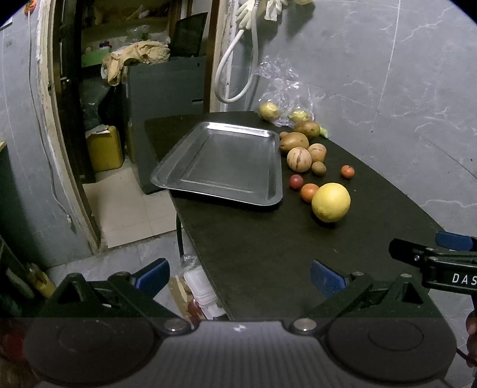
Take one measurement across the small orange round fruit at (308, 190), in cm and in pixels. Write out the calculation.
Actual span ≈ 3.2 cm
Edge pixels: (303, 201), (312, 183)
Span in pixels = √((312 − 303)² + (201 − 183)²) = 20 px
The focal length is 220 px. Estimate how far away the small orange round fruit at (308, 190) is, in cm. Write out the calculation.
Depth = focal length × actual span ÷ span in pixels = 220 × 3.2 ÷ 20 = 35.2 cm
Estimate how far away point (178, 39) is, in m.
1.23
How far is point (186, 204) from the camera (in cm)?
30.9
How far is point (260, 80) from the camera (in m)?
0.81
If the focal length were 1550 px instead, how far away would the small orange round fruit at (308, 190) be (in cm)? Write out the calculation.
Depth = focal length × actual span ÷ span in pixels = 1550 × 3.2 ÷ 20 = 248.0 cm
